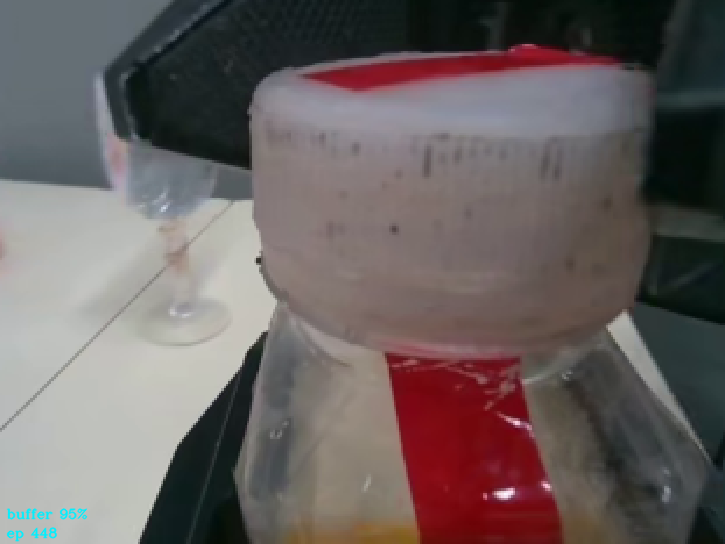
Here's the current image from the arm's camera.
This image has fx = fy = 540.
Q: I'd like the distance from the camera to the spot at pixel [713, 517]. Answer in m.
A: 0.059
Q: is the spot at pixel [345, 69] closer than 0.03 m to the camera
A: No
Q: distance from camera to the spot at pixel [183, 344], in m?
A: 0.404
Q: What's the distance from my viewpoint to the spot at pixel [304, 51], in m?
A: 0.073
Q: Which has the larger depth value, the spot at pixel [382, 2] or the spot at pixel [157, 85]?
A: spot at pixel [382, 2]
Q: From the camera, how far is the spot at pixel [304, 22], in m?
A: 0.072
